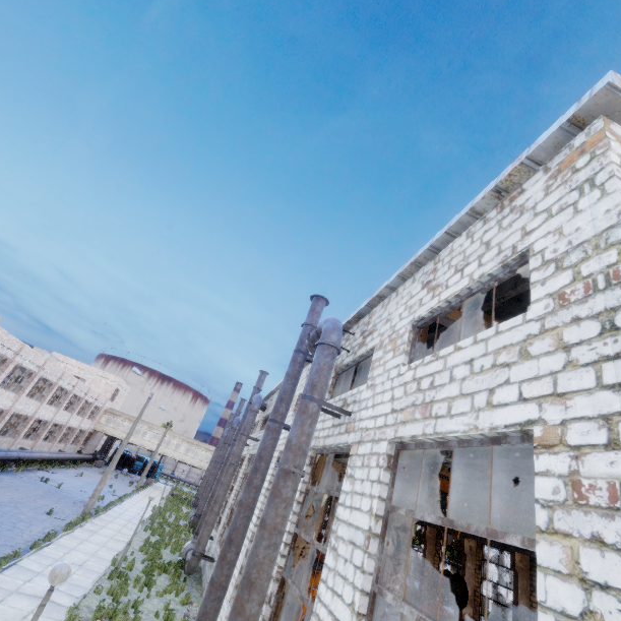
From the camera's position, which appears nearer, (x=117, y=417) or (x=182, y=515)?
(x=182, y=515)

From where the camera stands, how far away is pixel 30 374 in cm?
2852

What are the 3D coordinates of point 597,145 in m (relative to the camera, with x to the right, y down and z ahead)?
(3.65, -2.09, 4.23)

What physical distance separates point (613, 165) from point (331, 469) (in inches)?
387

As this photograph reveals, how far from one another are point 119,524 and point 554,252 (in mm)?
29760

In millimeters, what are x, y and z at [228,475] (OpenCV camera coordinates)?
(-4757, 9535, 18577)

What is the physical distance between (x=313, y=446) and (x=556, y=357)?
7.63 metres

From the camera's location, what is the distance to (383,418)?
641 centimetres

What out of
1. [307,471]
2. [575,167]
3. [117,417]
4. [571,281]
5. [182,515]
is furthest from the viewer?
[117,417]

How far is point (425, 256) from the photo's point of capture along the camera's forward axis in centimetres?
746

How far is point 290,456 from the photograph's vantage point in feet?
24.0

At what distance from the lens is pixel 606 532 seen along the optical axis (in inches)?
96.5

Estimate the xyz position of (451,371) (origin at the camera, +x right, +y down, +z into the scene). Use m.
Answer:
(2.17, 0.95, 5.03)

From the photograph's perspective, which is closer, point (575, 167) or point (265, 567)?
point (575, 167)

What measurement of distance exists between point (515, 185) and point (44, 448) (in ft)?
160

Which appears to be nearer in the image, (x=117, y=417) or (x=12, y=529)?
(x=12, y=529)

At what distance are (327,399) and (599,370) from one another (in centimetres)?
815

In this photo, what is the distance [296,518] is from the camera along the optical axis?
8875 millimetres

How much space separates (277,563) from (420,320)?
23.9 ft

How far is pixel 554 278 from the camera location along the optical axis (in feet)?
12.9

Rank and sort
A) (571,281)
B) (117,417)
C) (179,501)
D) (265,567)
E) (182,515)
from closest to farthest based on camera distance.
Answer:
1. (571,281)
2. (265,567)
3. (182,515)
4. (179,501)
5. (117,417)

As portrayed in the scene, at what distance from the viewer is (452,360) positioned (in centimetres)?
512

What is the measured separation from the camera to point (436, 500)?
29215 mm
